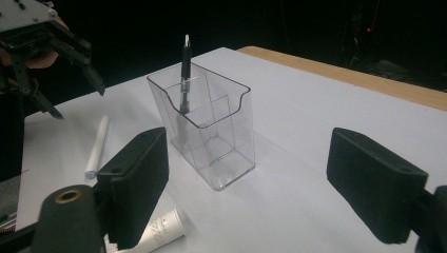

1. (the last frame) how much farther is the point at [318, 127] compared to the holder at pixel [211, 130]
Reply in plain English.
The front-to-back separation from the holder at pixel [211, 130] back to the point at [318, 127] is 11.4 centimetres.
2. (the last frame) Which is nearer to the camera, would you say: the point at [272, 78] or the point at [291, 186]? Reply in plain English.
Comparing the point at [272, 78] with the point at [291, 186], the nearer to the camera is the point at [291, 186].
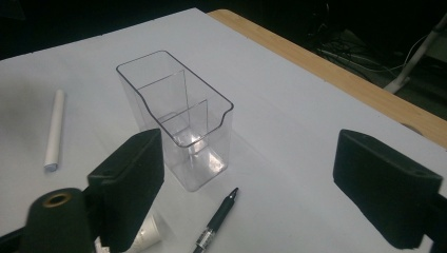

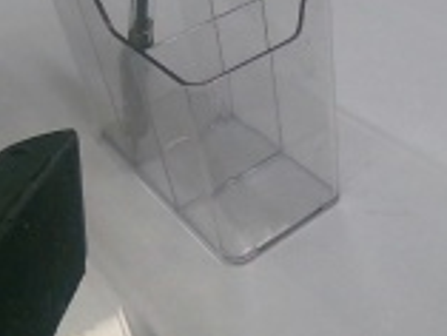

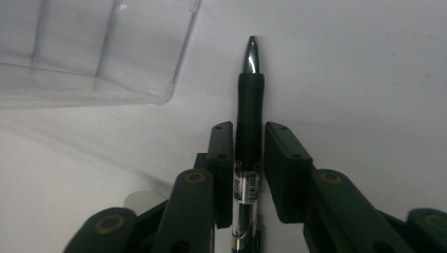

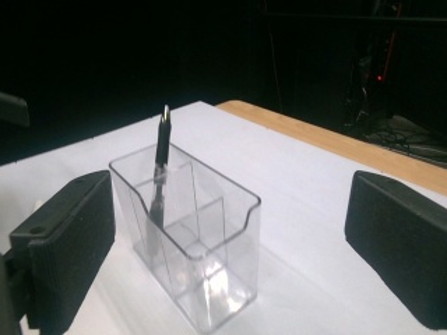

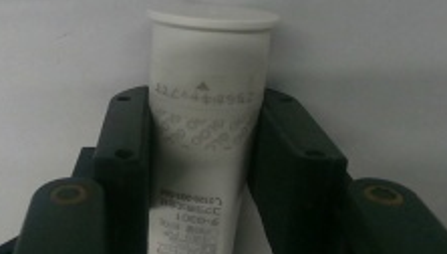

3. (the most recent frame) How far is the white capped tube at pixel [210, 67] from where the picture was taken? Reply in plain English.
The camera is separated from the white capped tube at pixel [210, 67] by 7.4 centimetres.
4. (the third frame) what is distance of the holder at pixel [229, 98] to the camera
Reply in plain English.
The distance between the camera and the holder at pixel [229, 98] comes out to 19.8 centimetres.
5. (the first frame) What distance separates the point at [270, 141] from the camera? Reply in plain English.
Relative to the camera, the point at [270, 141] sits at a depth of 30.6 centimetres.
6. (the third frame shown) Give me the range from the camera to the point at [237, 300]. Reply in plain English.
The range from the camera to the point at [237, 300] is 23.5 centimetres.
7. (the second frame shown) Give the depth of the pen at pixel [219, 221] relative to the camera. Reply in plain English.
The pen at pixel [219, 221] sits 23.3 centimetres from the camera.
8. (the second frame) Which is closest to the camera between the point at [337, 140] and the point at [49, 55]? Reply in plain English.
Between the point at [337, 140] and the point at [49, 55], the one closer to the camera is the point at [337, 140].
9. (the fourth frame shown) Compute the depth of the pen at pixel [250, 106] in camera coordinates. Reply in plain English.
From where the picture was taken, the pen at pixel [250, 106] is about 8.7 centimetres away.
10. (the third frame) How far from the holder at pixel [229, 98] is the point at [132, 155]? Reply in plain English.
Measured in 3D, the distance from the point at [132, 155] to the holder at pixel [229, 98] is 10.1 centimetres.
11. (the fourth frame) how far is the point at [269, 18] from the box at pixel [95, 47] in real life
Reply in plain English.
A string stretched from the box at pixel [95, 47] to the point at [269, 18] would measure 9.1 centimetres.
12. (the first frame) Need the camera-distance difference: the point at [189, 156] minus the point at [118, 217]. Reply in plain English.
Along the optical axis, the point at [189, 156] lies beyond the point at [118, 217] by 20.7 centimetres.
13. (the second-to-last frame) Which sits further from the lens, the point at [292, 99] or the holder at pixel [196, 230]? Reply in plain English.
Given the holder at pixel [196, 230] and the point at [292, 99], the farther one from the lens is the point at [292, 99].
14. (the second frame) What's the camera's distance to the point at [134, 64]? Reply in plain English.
Looking through the camera, the point at [134, 64] is about 25.6 centimetres away.
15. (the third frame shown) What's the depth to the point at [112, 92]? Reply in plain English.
The depth of the point at [112, 92] is 26.2 centimetres.
